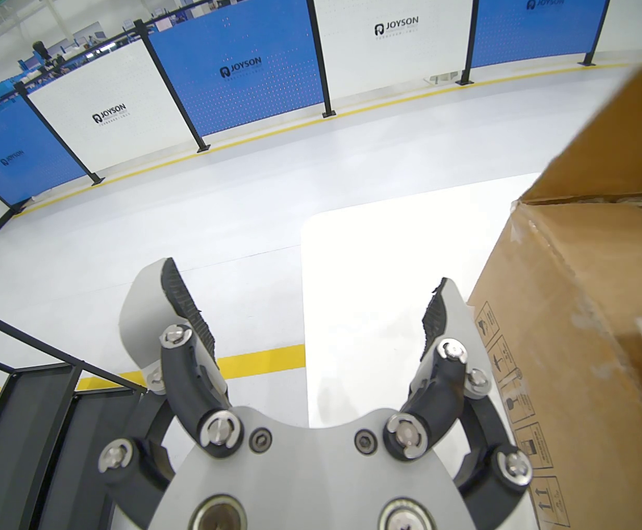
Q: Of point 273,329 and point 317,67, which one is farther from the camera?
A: point 317,67
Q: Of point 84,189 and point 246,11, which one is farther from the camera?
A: point 84,189
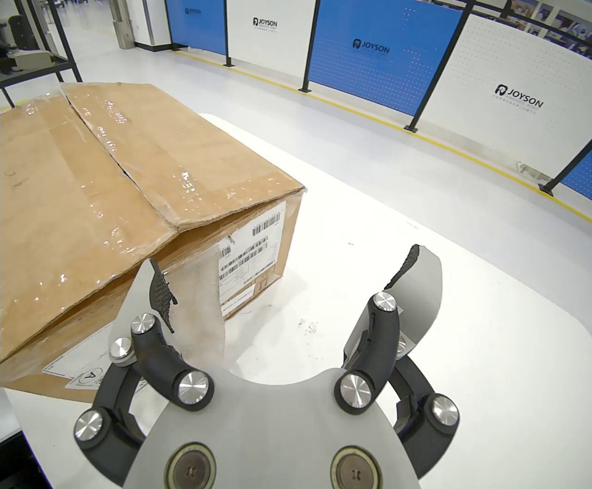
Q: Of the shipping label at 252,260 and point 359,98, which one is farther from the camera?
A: point 359,98
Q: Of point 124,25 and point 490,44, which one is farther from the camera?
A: point 124,25
